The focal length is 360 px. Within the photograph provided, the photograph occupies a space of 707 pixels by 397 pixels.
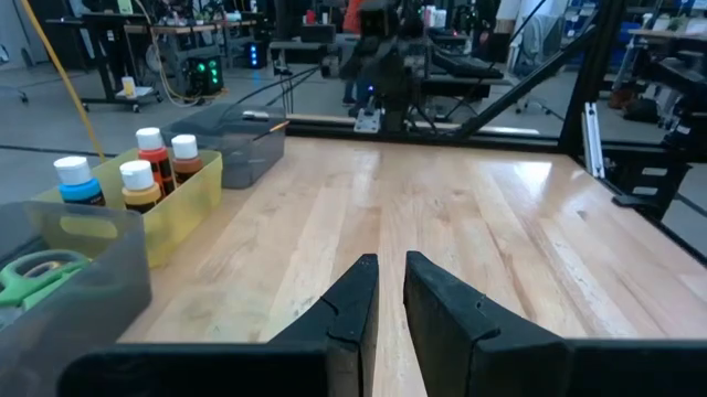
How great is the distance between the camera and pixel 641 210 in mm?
520

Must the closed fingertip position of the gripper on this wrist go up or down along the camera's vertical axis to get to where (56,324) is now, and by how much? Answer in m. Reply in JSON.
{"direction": "down", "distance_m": 0.063}

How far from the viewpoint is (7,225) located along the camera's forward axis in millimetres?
311

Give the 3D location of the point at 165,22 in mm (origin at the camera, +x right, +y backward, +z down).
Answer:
(-1981, -3656, -1851)

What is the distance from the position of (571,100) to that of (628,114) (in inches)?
158.18

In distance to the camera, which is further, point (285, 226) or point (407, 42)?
point (407, 42)

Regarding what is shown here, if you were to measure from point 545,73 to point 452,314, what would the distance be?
0.731 m

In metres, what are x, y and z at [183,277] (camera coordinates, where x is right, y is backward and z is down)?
(-0.173, -0.356, 0.076)

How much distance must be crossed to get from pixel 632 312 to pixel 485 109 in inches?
18.59

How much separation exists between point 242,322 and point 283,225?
0.163 metres

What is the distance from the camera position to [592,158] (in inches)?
25.36

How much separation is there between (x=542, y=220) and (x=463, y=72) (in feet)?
2.571

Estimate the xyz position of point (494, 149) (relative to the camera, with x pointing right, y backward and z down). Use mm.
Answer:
(281, -731, -107)

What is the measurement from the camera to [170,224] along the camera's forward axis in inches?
15.04

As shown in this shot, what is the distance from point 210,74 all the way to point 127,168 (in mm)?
4697

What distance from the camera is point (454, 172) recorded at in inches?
24.37

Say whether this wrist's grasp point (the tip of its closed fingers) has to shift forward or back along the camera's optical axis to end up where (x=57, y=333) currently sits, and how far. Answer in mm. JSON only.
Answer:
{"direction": "forward", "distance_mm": 126}

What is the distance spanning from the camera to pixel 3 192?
2.169 meters

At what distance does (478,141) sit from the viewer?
73.0cm

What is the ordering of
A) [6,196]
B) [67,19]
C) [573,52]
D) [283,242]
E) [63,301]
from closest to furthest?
1. [63,301]
2. [283,242]
3. [573,52]
4. [6,196]
5. [67,19]

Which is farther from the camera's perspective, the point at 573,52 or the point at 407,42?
the point at 573,52

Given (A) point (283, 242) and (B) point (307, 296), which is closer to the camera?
(B) point (307, 296)

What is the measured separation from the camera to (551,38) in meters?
4.462

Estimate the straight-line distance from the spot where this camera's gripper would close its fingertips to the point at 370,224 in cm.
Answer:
35.1

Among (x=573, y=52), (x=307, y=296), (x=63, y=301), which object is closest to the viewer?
(x=63, y=301)

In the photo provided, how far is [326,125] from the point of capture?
790mm

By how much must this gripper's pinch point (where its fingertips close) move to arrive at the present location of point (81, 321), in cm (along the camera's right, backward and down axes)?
(-20.6, -14.1, 6.6)
